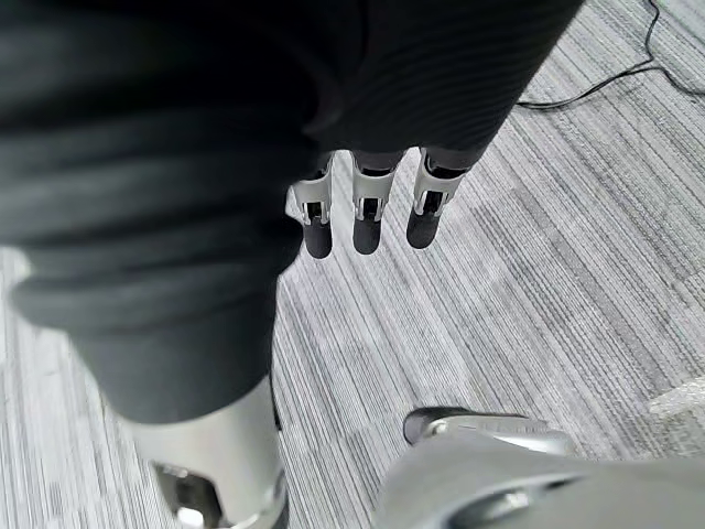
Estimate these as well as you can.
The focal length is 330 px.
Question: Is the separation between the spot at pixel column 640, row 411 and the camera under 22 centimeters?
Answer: No

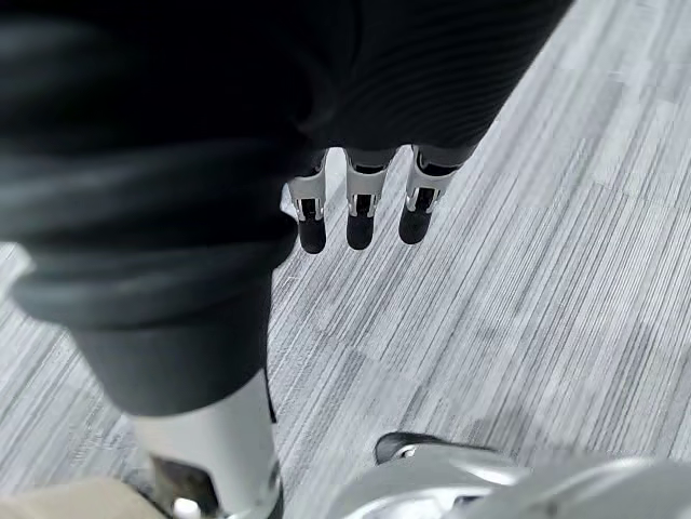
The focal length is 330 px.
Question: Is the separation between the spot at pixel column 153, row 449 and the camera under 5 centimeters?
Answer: No

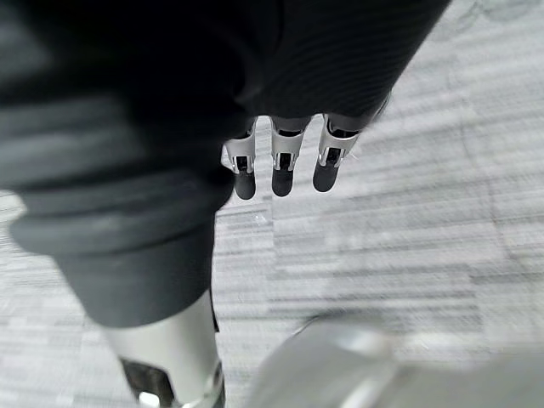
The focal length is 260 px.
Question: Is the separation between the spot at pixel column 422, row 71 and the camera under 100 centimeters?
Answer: Yes

